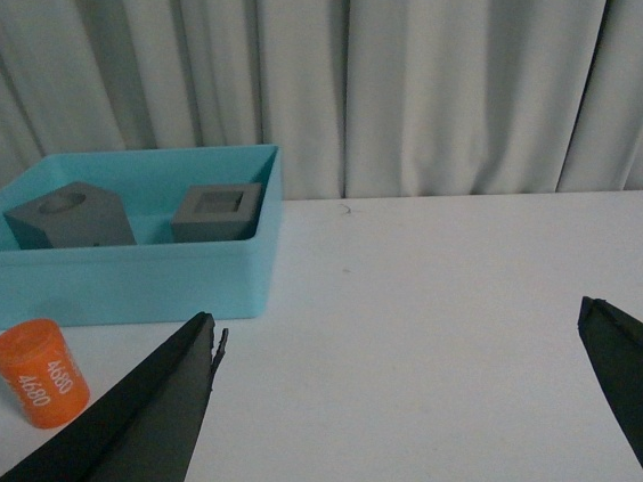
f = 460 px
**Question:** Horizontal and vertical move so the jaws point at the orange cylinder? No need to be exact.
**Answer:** left 245 mm and down 225 mm

